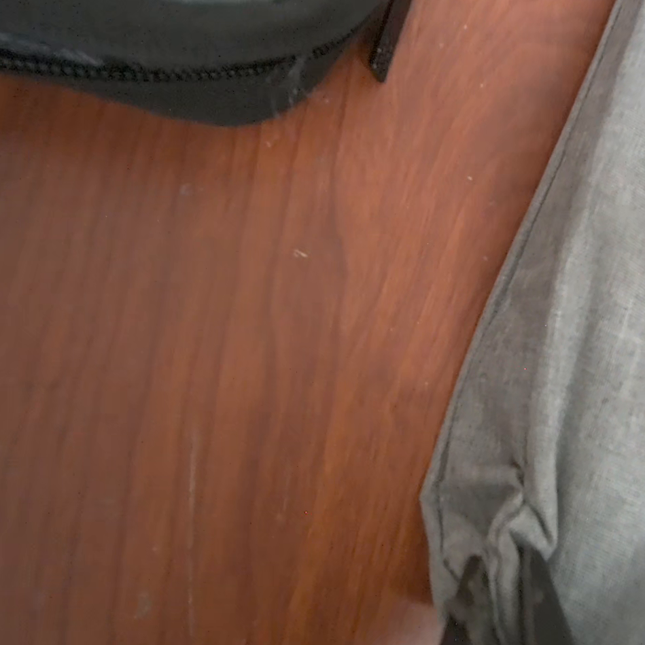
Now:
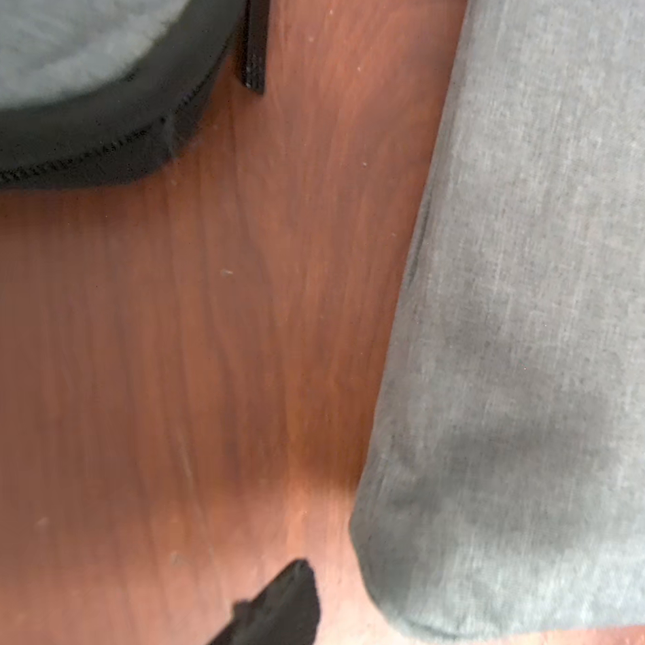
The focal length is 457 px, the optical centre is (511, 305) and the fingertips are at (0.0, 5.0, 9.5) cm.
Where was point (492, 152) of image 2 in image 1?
[633, 188]
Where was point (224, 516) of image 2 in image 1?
[220, 556]
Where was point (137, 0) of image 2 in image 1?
out of view
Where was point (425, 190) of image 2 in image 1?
[526, 219]
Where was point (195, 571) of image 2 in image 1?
[161, 629]
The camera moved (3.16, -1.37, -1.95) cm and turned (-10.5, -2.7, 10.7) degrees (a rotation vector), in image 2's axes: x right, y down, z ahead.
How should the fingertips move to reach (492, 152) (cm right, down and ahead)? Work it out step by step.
Match in image 1: (633, 188)
Lens distortion: small
Without the rotation = (633, 188) rotated by (10.5, 2.7, -10.7) degrees = (632, 66)
Shift in x = 632 − 492 = 140 px
Pixels from centre = 632 − 511 = 121 px
Depth = (focal length × move right − pixels from centre × move ahead) / shift = (457 × 3.16 − 121 × (-1.95)) / 140 = (1444.12 − (-235.95)) / 140 = 1680.07 / 140 = 12.0 cm
Right of the camera ≈ -0.5 cm
Down from the camera ≈ -3.8 cm
Offset = (right, down, depth) − fingertips = (-0.5, -3.8, 12.0) − (0.0, 5.0, 9.5) = (-0.5, -8.8, 2.5) cm
Would the fingertips close on that exact spot? no
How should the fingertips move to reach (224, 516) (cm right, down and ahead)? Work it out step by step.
Match in image 1: (220, 556)
Lens distortion: small
Without the rotation = (220, 556) rotated by (10.5, 2.7, -10.7) degrees = (310, 493)
Shift in x = 310 − 224 = 86 px
Pixels from centre = 310 − 511 = -201 px
Depth = (focal length × move right − pixels from centre × move ahead) / shift = (457 × 3.16 − (-201) × (-1.95)) / 86 = (1444.12 − 391.95) / 86 = 1052.17 / 86 = 12.2 cm
Right of the camera ≈ -7.7 cm
Down from the camera ≈ 5.3 cm
Offset = (right, down, depth) − fingertips = (-7.7, 5.3, 12.2) − (0.0, 5.0, 9.5) = (-7.7, 0.3, 2.7) cm
Would the fingertips close on that exact spot? no
